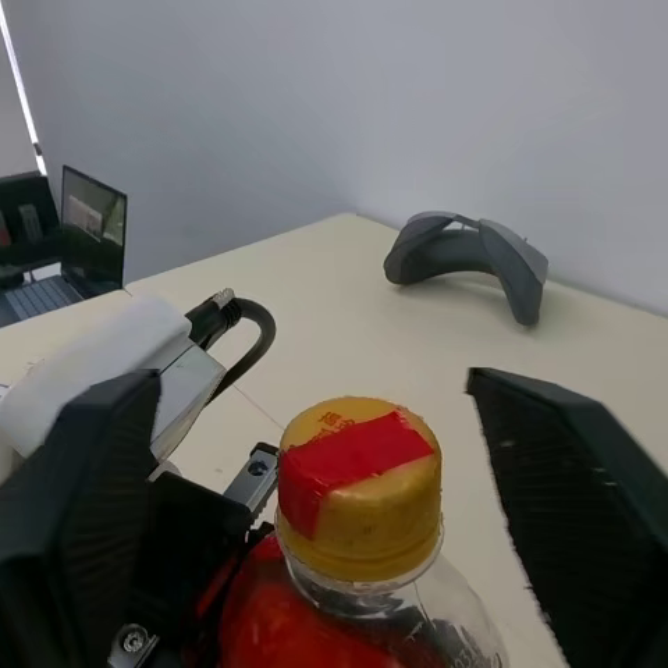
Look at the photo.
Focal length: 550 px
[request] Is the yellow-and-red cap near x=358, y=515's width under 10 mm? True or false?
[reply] false
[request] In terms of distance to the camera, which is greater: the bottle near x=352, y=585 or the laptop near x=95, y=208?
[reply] the laptop
